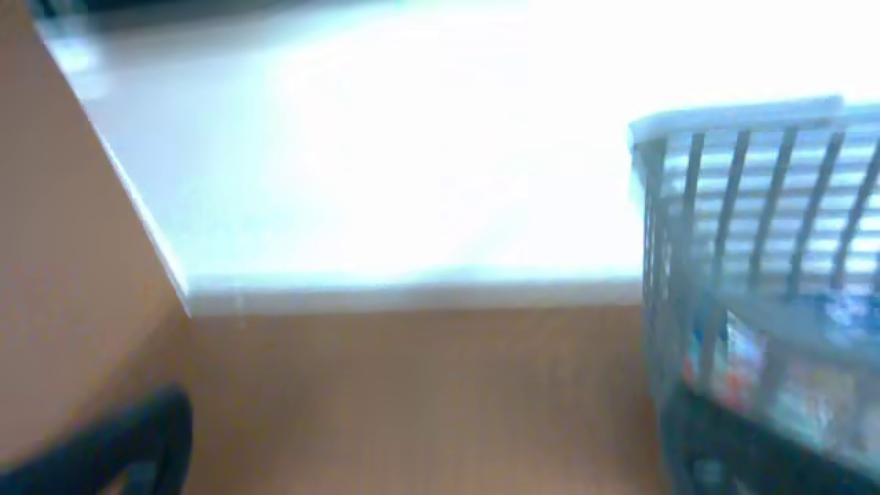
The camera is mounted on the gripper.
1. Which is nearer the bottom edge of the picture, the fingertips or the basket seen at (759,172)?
The fingertips.
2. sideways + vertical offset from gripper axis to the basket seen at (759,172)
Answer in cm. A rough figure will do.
Right by 29 cm, down by 4 cm.
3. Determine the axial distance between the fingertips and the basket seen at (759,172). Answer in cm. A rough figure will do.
33 cm.
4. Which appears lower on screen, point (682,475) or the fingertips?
Point (682,475).
